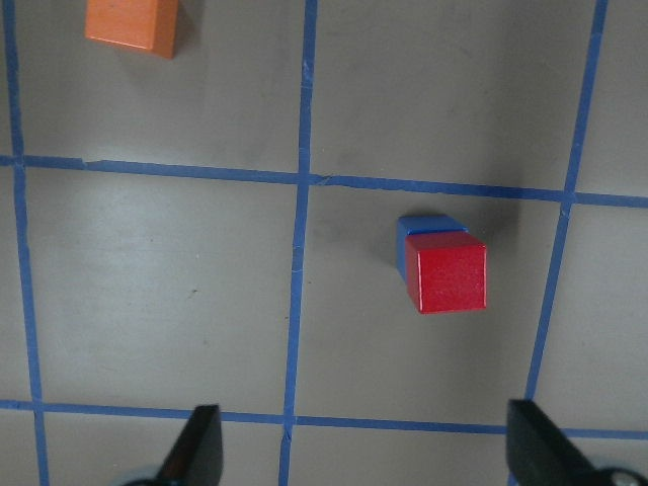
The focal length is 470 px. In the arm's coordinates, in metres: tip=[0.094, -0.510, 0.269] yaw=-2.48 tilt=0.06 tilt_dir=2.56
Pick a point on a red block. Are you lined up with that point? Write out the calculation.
Red block: at (447, 262)
Spot straight below the gripper: (333, 256)
Error right in the picture ≈ 0.077 m
Error up in the picture ≈ 0.012 m
Picture right, in the arm's axes = (cos(yaw), sin(yaw)) = (cos(-2.48), sin(-2.48)) = (-0.789, -0.614)
Picture up, in the arm's axes = (-sin(yaw), cos(yaw)) = (0.614, -0.789)
Move = error right × picture right + error up × picture up = 0.077 × (-0.789, -0.614) + 0.012 × (0.614, -0.789) = (-0.053, -0.057) m
Target = tip + move = (0.094, -0.510) + (-0.053, -0.057) = (0.041, -0.567) m
Distance to move = √((-0.053)² + (-0.057)²) = 0.078 m
Lined up (within 0.02 m)? 0.078 ≥ 0.02, so no
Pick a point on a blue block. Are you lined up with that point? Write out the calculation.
Blue block: at (410, 225)
Spot straight below the gripper: (333, 256)
Error right in the picture ≈ 0.062 m
Error up in the picture ≈ 0.031 m
Picture right, in the arm's axes = (cos(yaw), sin(yaw)) = (cos(-2.48), sin(-2.48)) = (-0.789, -0.614)
Picture up, in the arm's axes = (-sin(yaw), cos(yaw)) = (0.614, -0.789)
Move = error right × picture right + error up × picture up = 0.062 × (-0.789, -0.614) + 0.031 × (0.614, -0.789) = (-0.030, -0.063) m
Target = tip + move = (0.094, -0.510) + (-0.030, -0.063) = (0.064, -0.573) m
Distance to move = √((-0.030)² + (-0.063)²) = 0.070 m
Lined up (within 0.02 m)? 0.070 ≥ 0.02, so no
